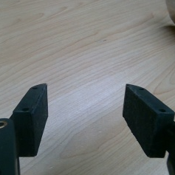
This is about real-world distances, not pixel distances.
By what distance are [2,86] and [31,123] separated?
127 millimetres

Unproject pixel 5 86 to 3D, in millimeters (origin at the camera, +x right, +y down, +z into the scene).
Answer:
(-94, -1, 175)

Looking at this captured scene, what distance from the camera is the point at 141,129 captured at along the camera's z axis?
87 millimetres

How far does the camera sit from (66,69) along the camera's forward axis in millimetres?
203

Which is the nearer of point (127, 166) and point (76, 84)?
point (127, 166)

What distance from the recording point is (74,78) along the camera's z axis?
0.643 ft

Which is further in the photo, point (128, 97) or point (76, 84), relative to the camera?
point (76, 84)

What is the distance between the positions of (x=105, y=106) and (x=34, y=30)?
0.17 m

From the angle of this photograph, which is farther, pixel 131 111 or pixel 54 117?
pixel 54 117

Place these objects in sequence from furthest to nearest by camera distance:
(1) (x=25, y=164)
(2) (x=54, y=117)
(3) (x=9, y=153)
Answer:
(2) (x=54, y=117) > (1) (x=25, y=164) > (3) (x=9, y=153)

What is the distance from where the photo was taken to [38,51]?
21.6 centimetres

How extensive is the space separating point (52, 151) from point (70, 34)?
175 mm

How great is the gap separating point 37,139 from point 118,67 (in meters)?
0.16

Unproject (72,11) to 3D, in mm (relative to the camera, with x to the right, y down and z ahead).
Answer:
(-28, -139, 291)

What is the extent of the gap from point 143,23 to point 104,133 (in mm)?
223

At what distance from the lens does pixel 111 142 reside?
0.511 ft

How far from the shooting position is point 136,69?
22.0 centimetres

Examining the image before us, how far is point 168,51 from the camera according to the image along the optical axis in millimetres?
251

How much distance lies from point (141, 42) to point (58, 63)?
137 millimetres

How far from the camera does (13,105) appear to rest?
162mm

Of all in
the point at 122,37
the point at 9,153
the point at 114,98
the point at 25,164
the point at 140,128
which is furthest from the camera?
the point at 122,37

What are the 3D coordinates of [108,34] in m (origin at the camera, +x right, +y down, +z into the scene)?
(0.032, -0.083, 0.259)

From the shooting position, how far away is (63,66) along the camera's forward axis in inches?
8.10
